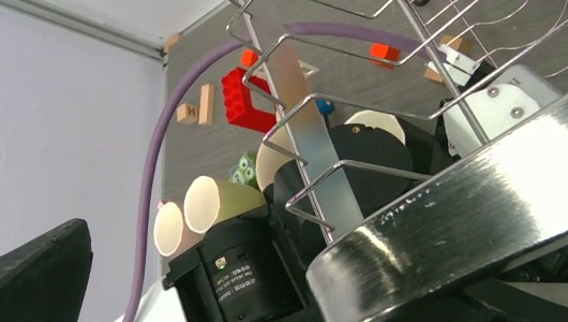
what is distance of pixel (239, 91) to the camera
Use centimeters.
Pixel (239, 91) is at a depth of 55.5 centimeters.

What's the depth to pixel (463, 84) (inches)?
The depth of pixel (463, 84) is 11.0 inches.

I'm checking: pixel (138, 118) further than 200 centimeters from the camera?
no

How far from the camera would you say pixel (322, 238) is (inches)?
The estimated depth of pixel (322, 238) from the camera is 9.9 inches.

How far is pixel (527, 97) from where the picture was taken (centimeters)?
Pixel (527, 97) appears at a camera distance of 25.0 centimeters.

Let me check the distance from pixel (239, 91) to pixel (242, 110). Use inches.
The distance separating pixel (239, 91) and pixel (242, 110) is roughly 0.9 inches.

